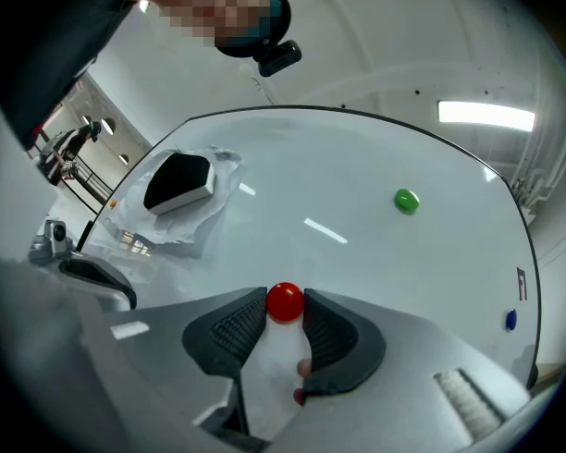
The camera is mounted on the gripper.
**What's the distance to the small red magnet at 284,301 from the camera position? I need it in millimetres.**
about 106 mm

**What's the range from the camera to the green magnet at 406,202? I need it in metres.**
about 0.125 m

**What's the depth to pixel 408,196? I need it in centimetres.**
about 12.6 cm

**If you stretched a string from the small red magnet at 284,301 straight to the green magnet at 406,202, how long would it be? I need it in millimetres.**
about 166 mm

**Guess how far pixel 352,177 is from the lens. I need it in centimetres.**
about 16.0 cm

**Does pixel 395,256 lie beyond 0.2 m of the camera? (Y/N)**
N

